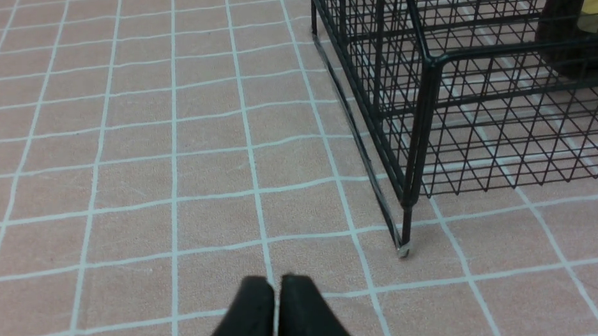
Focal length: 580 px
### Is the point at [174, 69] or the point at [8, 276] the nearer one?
The point at [8, 276].

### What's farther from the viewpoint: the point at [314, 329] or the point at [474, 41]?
The more distant is the point at [474, 41].

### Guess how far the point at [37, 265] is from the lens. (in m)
Looks like 0.303m.

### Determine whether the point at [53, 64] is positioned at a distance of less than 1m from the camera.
yes

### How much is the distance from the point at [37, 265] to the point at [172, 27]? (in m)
Roughly 0.257m in a straight line.

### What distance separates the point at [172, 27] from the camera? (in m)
That's 0.490m.

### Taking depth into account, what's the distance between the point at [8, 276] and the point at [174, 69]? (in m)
It comes to 0.206m.

